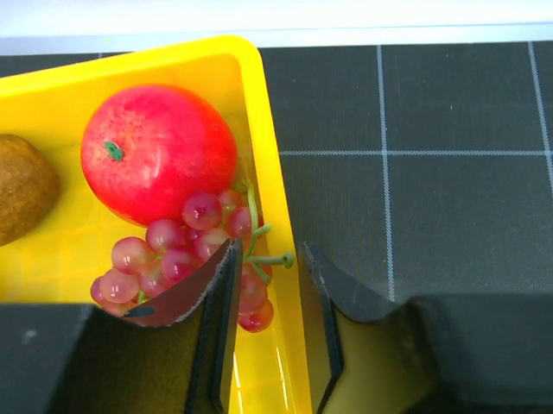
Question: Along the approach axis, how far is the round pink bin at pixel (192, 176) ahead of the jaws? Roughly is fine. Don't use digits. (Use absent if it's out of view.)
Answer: absent

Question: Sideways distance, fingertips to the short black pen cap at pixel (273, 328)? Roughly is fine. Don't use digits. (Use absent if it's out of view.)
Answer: absent

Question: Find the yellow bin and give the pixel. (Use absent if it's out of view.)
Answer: (260, 96)

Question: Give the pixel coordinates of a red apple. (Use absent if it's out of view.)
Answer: (156, 151)

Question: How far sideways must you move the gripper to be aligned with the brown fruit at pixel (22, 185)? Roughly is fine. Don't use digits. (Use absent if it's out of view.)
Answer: left fifteen centimetres

